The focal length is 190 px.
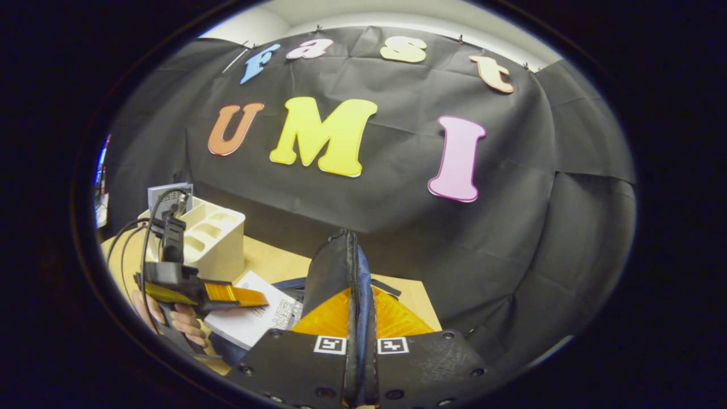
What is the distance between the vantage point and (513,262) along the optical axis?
0.484 meters

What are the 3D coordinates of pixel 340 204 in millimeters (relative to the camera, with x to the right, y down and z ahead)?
(-61, -63, 592)

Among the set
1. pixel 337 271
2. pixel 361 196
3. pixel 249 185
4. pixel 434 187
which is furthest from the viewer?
pixel 249 185

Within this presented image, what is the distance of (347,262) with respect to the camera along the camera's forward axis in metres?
0.150

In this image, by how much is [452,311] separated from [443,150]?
672 mm

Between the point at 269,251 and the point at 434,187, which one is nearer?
the point at 434,187

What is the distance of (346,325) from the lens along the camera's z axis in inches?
3.34

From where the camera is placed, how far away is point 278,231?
26.11 inches

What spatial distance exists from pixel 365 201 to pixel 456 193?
10.96 inches

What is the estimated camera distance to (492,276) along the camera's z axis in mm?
523

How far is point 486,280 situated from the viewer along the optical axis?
0.534 meters

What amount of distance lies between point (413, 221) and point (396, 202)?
84mm

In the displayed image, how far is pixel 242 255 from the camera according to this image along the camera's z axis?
1.506 ft

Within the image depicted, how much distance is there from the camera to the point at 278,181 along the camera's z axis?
62.4 cm

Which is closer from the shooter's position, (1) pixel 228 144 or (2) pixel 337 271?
(2) pixel 337 271

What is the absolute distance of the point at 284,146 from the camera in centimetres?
60.2

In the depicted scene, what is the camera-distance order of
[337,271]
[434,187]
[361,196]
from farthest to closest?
[361,196], [434,187], [337,271]

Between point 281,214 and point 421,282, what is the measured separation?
0.585 m

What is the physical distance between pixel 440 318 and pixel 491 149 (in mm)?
745

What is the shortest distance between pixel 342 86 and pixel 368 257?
0.723 m

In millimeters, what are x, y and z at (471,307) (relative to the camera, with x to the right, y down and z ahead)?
(445, 389, 570)

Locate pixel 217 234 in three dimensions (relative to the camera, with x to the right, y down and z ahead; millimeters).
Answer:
(-362, 39, 370)

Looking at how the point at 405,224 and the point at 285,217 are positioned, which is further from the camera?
the point at 285,217
